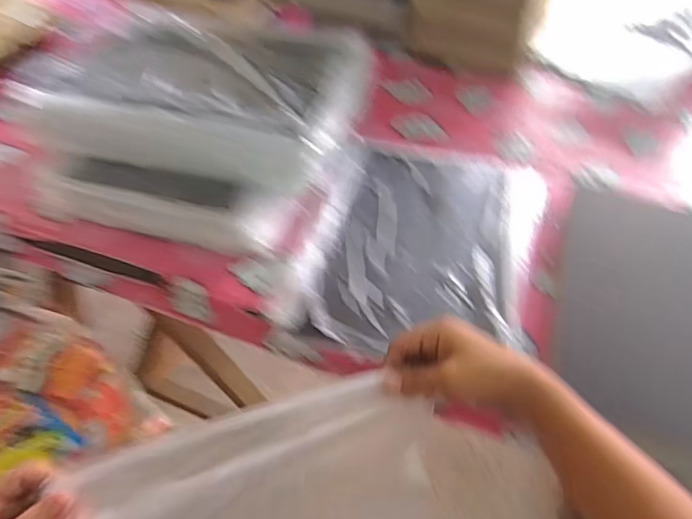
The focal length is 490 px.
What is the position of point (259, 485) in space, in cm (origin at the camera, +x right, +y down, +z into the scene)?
(-6.6, 18.0, 40.8)

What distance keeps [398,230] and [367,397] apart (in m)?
0.349

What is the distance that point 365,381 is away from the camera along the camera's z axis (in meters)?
0.392

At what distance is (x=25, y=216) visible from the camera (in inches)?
30.33

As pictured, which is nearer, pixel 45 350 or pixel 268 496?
pixel 268 496

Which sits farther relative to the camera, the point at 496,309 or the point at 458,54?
the point at 458,54

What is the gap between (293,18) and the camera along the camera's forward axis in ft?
3.705

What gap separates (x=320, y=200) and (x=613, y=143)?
581 mm

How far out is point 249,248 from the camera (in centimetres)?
69.1

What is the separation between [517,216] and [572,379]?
1.080 ft

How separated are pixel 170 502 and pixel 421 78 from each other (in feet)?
2.889

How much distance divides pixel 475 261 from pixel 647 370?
1.054ft

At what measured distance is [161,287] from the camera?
68.4cm

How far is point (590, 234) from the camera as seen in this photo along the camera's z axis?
775mm

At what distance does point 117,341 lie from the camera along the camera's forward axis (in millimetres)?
1543

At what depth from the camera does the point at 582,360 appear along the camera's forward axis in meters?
0.790

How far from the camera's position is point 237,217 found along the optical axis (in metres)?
0.689

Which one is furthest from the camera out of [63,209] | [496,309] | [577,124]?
[577,124]

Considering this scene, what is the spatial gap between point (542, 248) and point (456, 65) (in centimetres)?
55.3

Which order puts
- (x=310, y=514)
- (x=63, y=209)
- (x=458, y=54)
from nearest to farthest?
(x=310, y=514) < (x=63, y=209) < (x=458, y=54)

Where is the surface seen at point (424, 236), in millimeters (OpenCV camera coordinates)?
(115, -33, 694)

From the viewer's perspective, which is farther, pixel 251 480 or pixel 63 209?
pixel 63 209

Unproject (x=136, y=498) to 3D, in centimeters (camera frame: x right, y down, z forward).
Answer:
(-15.1, 17.7, 39.4)
